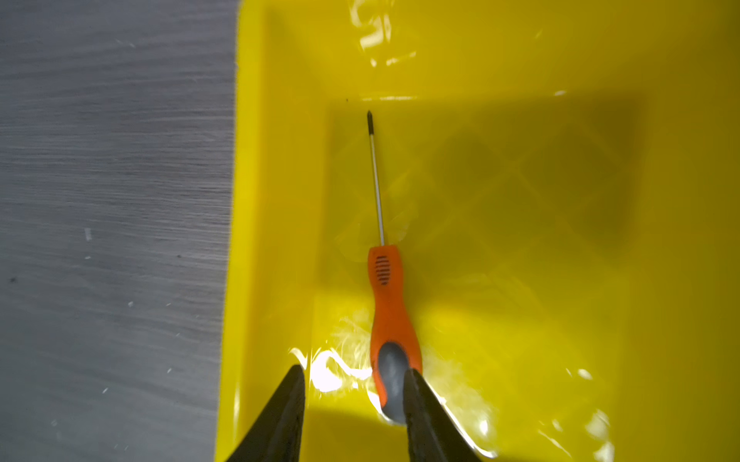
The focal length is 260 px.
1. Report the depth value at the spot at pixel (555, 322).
12.9 cm
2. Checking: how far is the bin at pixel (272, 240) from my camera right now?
10.1 cm
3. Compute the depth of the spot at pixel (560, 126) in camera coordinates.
12.6 cm
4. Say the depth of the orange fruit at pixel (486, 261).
I can't answer that: there isn't an orange fruit in the photo.
